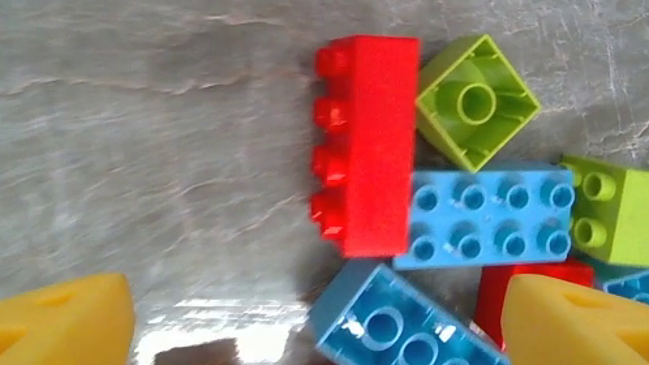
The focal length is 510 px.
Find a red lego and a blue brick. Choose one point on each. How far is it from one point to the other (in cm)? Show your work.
Red lego: pixel (364, 114), depth ≈ 14.5 cm
Blue brick: pixel (375, 325), depth ≈ 16.6 cm
Gap across the image ≈ 6.9 cm
Depth gap = 16.6 - 14.5 = 2.1 cm
Distance = sqrt(gap across the image^2 + depth gap^2) = sqrt(6.9^2 + 2.1^2) = 7.2 cm
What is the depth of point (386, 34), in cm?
17.6
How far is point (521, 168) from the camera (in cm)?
17.5
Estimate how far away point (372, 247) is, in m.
0.148
